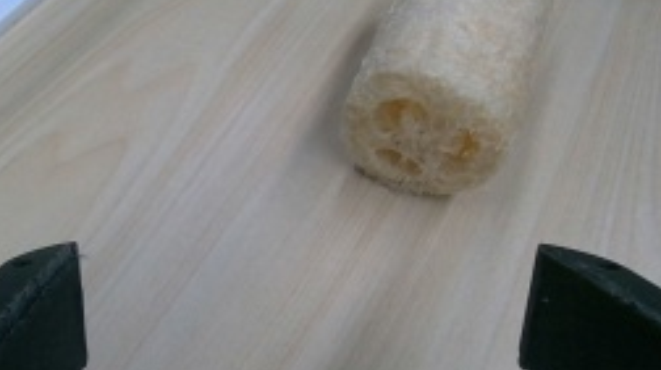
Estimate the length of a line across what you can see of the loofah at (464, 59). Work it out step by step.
True span: about 4.4 cm
Edge pixels: (380, 21), (523, 87)
Span in the image = sqrt((523 - 380)^2 + (87 - 21)^2) = 157 px
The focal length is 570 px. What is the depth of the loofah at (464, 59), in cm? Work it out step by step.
Distance = focal length * true span / span in the image = 570 * 4.4 / 157 = 16.0 cm
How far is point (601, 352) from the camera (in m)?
0.078
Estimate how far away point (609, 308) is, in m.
0.077
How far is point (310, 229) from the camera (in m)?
0.175
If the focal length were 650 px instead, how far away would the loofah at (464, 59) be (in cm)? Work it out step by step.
Distance = focal length * true span / span in the image = 650 * 4.4 / 157 = 18.2 cm
